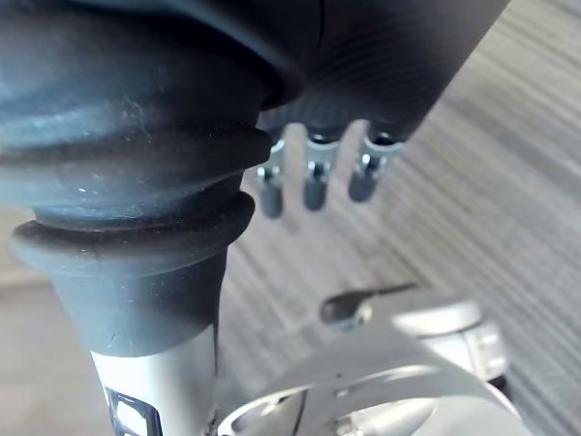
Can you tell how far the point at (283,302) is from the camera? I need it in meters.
Around 0.603 m.
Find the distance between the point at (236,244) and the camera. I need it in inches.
I'd say 26.2 in.
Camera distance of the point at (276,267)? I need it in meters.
It's about 0.622 m away.
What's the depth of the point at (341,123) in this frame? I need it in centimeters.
The point at (341,123) sits about 9.7 cm away.
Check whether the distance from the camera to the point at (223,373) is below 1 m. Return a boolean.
true
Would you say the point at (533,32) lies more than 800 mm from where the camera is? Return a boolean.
false
